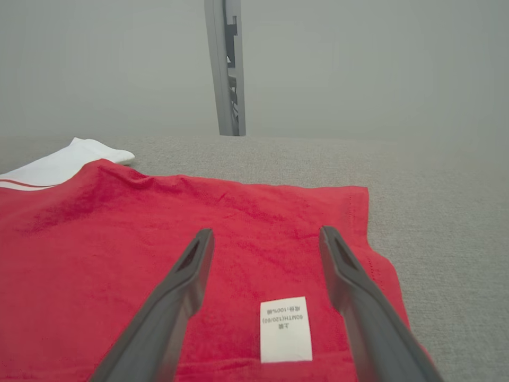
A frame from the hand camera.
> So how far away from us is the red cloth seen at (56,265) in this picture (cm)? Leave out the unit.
18.8
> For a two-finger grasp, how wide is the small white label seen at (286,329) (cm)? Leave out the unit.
2.6
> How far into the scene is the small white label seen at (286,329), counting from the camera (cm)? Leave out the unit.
13.7
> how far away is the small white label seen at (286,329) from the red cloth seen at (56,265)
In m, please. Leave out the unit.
0.170
